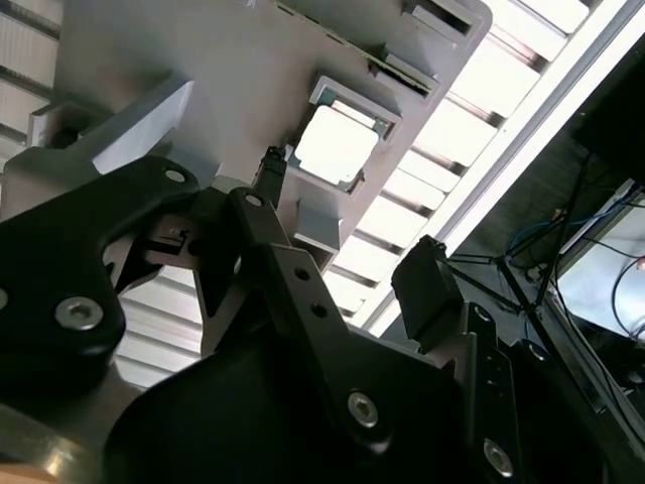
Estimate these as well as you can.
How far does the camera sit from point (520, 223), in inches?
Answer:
51.1
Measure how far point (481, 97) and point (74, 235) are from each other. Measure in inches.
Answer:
9.9
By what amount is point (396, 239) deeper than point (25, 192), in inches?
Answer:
7.4
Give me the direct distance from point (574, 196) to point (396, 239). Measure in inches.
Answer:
42.0
